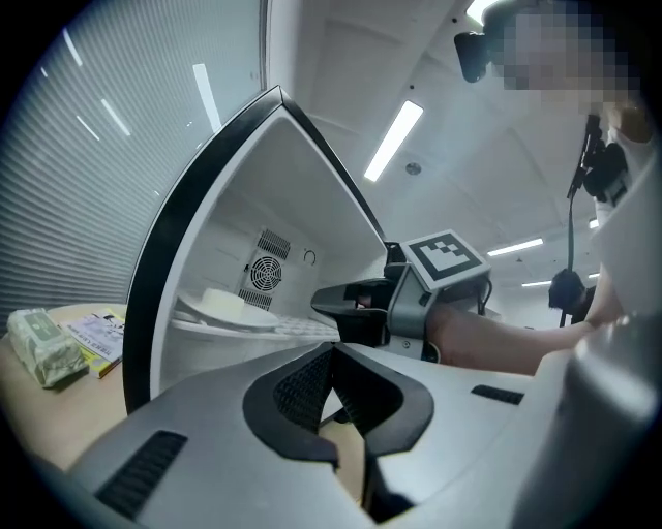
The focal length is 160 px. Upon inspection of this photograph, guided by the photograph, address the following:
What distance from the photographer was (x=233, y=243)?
28.9 cm

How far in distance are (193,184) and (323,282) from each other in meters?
0.413

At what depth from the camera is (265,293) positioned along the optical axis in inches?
13.96

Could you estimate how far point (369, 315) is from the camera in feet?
0.477

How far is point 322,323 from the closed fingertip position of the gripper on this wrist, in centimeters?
33.4

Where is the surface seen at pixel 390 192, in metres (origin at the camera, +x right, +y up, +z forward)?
(1.210, 1.502, 2.877)

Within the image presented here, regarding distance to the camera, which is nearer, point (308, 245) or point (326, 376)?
point (326, 376)

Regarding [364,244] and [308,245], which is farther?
[308,245]

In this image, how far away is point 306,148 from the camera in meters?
0.165

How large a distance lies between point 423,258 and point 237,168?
179 millimetres

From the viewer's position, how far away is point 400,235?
11.468 ft

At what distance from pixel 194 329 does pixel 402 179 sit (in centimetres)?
339.0

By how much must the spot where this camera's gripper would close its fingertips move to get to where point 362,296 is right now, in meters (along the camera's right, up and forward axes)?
(0.024, 0.023, 0.046)

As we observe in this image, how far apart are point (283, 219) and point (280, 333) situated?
0.860ft

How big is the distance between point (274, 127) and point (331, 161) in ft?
0.283

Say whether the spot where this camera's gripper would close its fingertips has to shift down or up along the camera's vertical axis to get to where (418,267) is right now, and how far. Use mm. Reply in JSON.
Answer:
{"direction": "up", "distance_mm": 53}

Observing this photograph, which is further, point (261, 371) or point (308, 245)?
point (308, 245)

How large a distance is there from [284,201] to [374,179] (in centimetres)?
230.9

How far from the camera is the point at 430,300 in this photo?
10.2 cm

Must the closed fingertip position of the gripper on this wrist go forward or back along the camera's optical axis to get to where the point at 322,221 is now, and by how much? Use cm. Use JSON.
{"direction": "forward", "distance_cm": 22.2}

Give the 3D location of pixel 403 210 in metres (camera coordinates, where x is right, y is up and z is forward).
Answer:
(1.586, 1.226, 3.097)

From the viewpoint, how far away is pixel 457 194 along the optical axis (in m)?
2.471

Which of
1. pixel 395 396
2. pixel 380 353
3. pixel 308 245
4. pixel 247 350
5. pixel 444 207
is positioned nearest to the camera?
pixel 395 396

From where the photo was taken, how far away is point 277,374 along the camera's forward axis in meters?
0.064

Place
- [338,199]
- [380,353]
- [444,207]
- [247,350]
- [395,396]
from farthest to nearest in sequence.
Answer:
[444,207], [247,350], [338,199], [380,353], [395,396]

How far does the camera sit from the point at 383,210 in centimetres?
321.1

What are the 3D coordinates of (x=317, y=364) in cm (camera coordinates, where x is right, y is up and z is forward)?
(-0.8, -5.9, 8.5)
